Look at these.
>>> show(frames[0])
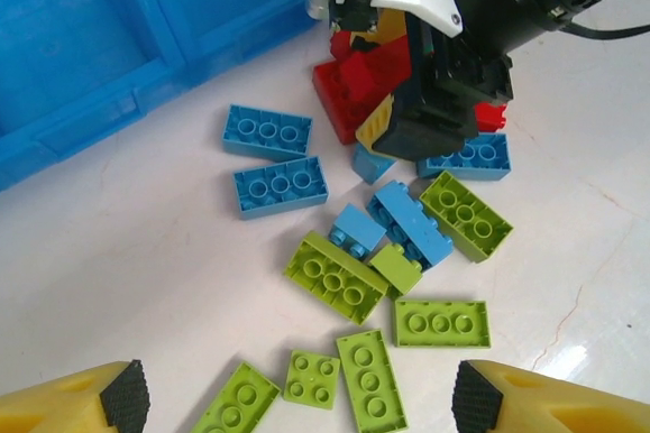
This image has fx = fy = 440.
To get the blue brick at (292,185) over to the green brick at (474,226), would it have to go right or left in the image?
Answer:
Right.
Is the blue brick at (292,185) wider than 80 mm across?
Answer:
No.
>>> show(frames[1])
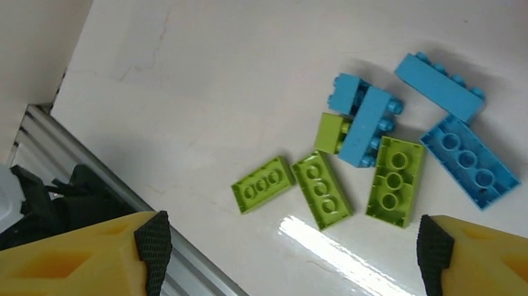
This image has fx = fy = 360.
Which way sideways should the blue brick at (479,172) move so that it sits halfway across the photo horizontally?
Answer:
Left.
